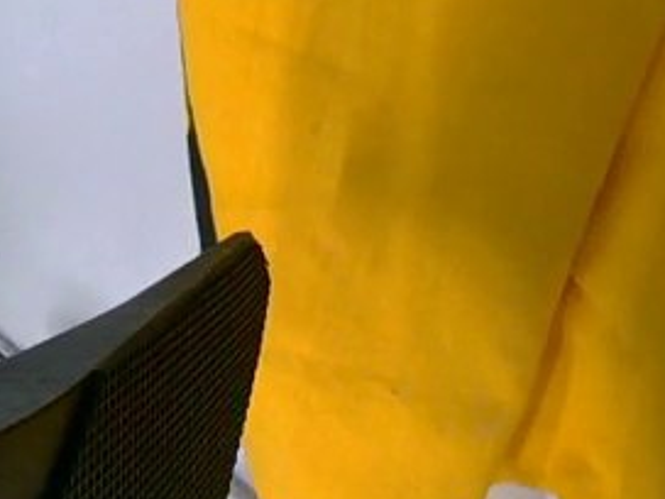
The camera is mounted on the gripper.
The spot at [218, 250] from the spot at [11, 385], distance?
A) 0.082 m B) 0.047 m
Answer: B) 0.047 m
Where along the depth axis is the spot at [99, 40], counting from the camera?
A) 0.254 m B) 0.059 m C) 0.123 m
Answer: A) 0.254 m
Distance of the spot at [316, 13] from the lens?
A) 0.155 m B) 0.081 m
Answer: A) 0.155 m
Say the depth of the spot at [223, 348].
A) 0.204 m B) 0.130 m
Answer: B) 0.130 m
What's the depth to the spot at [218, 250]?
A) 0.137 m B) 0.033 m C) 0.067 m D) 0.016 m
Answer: A) 0.137 m
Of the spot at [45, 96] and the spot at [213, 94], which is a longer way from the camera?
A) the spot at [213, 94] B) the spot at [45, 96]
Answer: B) the spot at [45, 96]
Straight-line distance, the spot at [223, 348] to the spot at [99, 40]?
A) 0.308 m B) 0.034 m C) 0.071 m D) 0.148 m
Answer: D) 0.148 m
